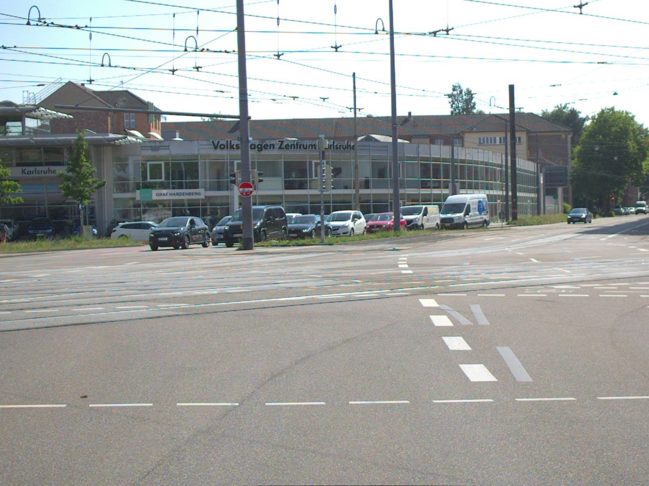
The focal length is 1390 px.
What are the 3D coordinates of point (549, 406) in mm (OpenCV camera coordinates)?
(1831, 1324, 11294)

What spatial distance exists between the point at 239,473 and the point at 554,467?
1928 mm

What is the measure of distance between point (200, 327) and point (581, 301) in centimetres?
705

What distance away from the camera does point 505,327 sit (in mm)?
18618

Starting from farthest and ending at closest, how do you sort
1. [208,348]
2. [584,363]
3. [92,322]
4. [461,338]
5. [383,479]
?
[92,322] > [461,338] > [208,348] > [584,363] > [383,479]

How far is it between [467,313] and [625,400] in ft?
28.9

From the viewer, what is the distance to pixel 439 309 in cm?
2113

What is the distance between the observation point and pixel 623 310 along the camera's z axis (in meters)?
20.9

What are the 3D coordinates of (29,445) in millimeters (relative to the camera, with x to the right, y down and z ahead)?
(-1961, 1336, 9266)

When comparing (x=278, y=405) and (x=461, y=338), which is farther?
(x=461, y=338)

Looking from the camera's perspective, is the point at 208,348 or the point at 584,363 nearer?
the point at 584,363

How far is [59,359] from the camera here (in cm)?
1478

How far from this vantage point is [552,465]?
335 inches

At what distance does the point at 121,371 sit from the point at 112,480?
580 cm

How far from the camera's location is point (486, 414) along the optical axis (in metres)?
10.8

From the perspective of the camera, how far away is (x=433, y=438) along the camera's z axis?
9.73 metres

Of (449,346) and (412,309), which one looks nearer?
(449,346)

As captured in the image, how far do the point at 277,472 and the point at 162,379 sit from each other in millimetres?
4823

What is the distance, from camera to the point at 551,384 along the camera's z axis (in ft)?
41.9

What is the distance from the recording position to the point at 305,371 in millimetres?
13873

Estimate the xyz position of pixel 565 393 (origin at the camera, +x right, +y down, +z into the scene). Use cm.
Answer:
(210, 130, 1210)

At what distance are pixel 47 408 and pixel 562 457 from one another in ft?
14.4

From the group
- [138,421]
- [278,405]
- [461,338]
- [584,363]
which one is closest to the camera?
[138,421]
